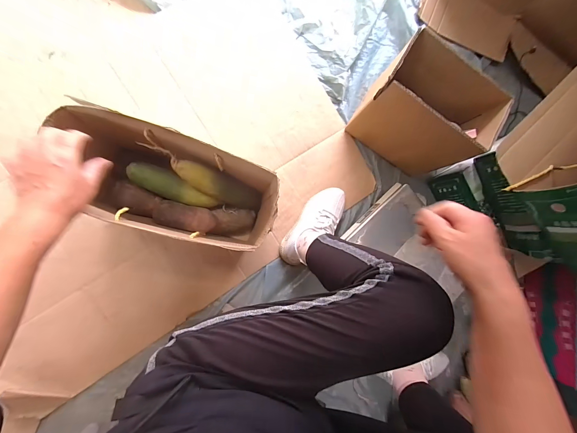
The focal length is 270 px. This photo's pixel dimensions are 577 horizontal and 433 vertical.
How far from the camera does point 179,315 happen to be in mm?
679

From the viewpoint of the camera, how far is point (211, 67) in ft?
2.377

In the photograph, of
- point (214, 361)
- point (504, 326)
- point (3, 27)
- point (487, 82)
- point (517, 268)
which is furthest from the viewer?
point (517, 268)

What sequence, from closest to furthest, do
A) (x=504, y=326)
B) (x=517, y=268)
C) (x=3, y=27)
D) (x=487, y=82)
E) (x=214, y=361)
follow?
(x=504, y=326) < (x=214, y=361) < (x=487, y=82) < (x=3, y=27) < (x=517, y=268)

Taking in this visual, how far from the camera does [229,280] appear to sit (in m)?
0.705

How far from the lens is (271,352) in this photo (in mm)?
346

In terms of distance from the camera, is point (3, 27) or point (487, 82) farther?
point (3, 27)

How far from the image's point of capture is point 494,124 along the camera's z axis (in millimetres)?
598

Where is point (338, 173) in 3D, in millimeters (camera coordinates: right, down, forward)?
(143, -123, 761)

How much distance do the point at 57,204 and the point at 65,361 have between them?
0.523 m

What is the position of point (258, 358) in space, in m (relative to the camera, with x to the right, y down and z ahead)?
(-0.039, 0.184, 0.345)

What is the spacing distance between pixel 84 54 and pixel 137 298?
24.45 inches

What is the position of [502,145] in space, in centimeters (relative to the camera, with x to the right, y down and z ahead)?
(45.6, -15.2, 57.0)

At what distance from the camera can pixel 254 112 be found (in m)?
0.744

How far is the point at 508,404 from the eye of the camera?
0.251 meters

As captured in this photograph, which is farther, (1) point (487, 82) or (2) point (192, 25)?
(2) point (192, 25)

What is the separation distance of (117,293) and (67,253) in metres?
0.151

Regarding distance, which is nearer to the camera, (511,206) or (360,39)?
(511,206)

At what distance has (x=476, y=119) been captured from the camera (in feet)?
2.127

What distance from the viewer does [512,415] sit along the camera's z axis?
0.813 ft

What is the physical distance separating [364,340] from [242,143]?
580mm

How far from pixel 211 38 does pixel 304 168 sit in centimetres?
43.0

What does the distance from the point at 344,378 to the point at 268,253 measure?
1.354ft
